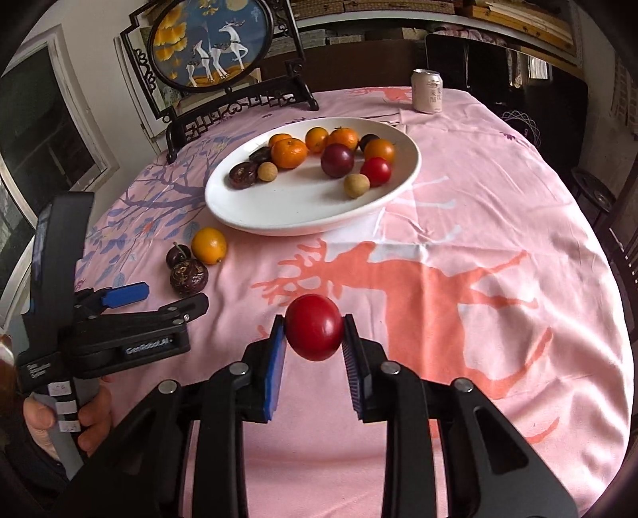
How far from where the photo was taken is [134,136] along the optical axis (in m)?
1.036

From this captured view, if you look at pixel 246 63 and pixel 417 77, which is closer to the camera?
pixel 417 77

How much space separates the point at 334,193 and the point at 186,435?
24.4 cm

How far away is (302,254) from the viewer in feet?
0.707

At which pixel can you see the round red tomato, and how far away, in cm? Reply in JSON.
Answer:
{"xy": [315, 328], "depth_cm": 10.6}

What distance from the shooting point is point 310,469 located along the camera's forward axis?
0.105 metres

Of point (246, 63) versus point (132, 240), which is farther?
point (246, 63)

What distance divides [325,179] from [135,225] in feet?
1.074

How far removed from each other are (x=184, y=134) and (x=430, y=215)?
24.27 inches

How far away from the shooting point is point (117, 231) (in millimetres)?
346

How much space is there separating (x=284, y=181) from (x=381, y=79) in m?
1.036

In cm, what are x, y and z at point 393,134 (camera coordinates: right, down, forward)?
(10.0, -16.3, 27.7)

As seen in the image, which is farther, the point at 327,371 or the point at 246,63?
the point at 246,63

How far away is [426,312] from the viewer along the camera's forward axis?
0.158 metres

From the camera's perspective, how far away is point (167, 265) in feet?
0.807

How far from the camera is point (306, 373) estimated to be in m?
0.151

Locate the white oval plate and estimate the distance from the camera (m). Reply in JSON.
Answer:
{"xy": [279, 207], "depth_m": 0.256}

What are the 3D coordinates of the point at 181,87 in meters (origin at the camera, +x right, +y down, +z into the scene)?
(-0.324, -0.417, 0.414)

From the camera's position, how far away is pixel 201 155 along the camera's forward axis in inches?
17.72
